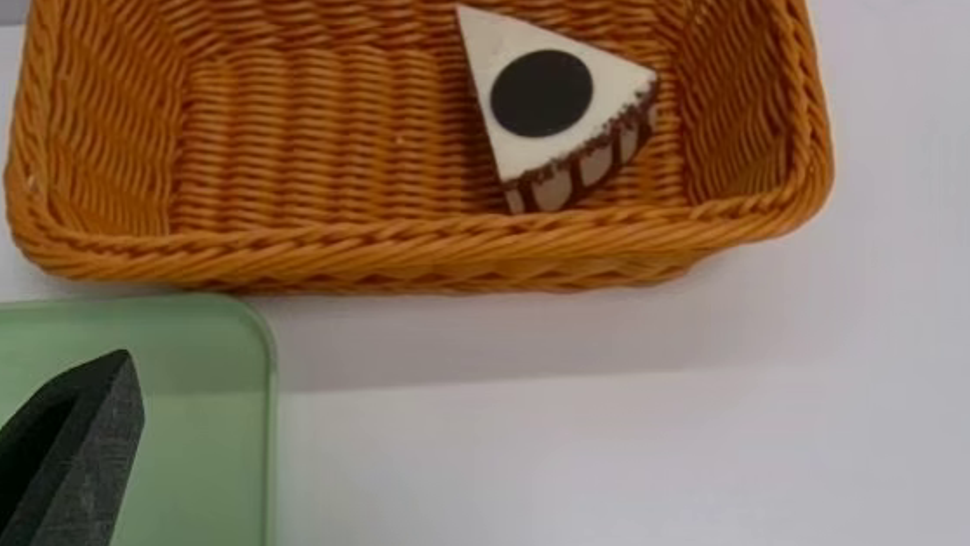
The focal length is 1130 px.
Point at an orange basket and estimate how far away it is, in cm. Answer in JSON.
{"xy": [247, 134], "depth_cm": 50.6}
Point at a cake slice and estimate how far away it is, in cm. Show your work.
Pixel: (565, 94)
Edge pixels: (479, 114), (652, 72)
Size in the image = sqrt((652 - 479)^2 + (114 - 72)^2) = 178 px
True size: about 6.9 cm
Depth = focal length * true size / size in the image = 1130 * 6.9 / 178 = 43.8 cm
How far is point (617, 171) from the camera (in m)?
0.46
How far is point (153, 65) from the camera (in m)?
0.50
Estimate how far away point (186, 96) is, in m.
0.52
